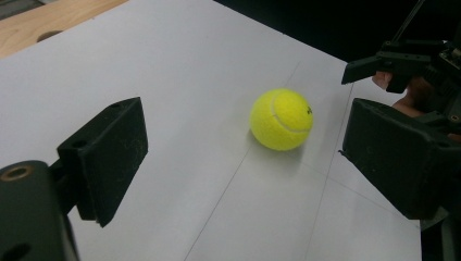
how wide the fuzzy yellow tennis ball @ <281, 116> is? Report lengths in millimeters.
63 millimeters
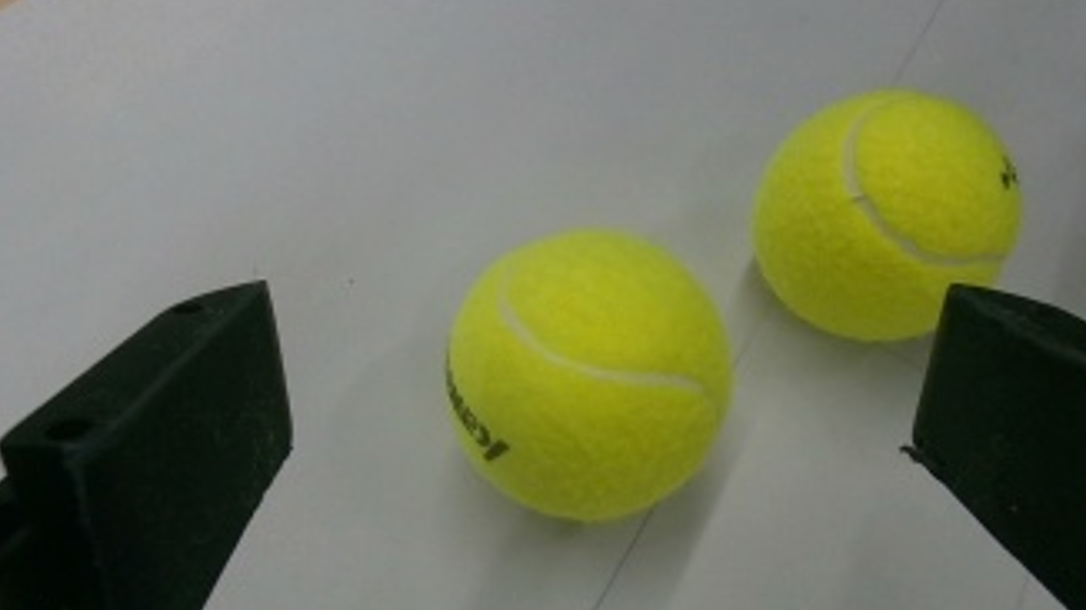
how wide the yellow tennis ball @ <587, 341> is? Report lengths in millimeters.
61 millimeters
